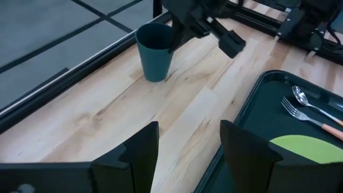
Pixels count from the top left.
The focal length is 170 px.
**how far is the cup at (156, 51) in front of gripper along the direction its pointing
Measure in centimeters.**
23.4 cm

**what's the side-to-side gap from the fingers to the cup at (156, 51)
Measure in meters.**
left 0.042 m

